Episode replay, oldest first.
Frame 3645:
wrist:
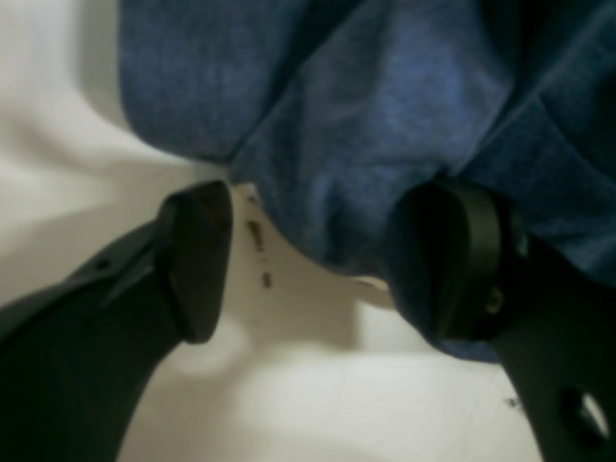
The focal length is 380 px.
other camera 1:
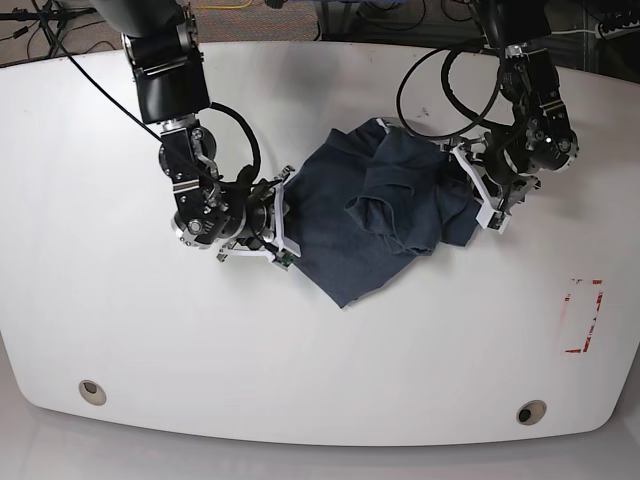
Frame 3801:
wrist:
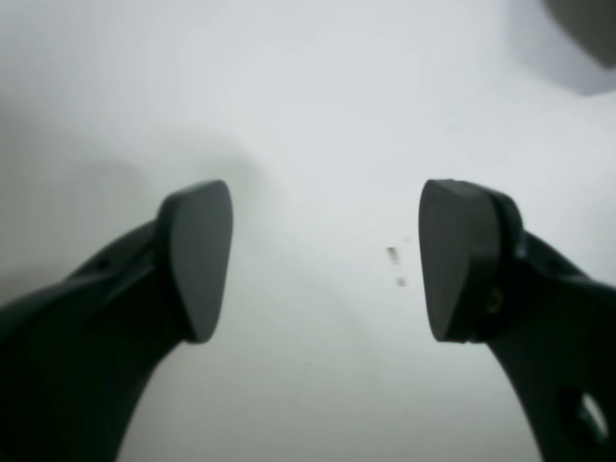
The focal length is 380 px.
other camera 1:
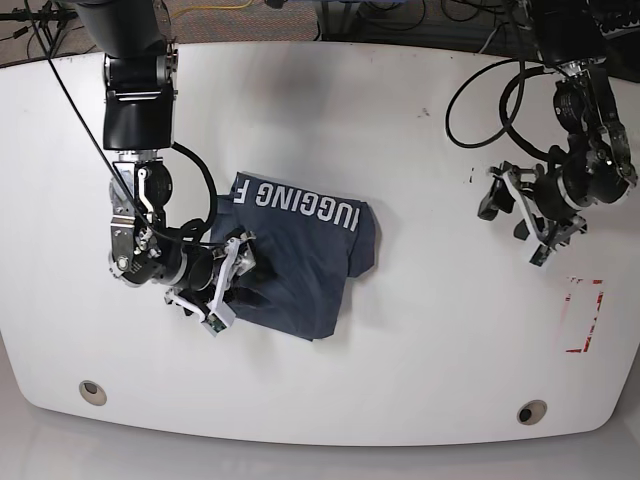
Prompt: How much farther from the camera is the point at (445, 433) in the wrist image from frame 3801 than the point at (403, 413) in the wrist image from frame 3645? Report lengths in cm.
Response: 6.8

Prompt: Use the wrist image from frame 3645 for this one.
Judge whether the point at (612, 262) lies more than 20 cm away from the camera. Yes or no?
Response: No.

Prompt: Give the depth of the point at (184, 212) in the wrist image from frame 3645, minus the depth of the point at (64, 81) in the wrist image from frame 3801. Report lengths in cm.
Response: -13.9

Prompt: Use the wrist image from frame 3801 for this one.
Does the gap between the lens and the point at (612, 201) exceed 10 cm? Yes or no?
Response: Yes.

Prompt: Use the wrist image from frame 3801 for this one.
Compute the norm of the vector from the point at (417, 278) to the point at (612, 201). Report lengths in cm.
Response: 11.1

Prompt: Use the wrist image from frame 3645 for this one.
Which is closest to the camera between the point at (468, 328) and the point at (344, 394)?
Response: point at (468, 328)

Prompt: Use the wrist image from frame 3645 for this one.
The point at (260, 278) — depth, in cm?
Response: 12.1

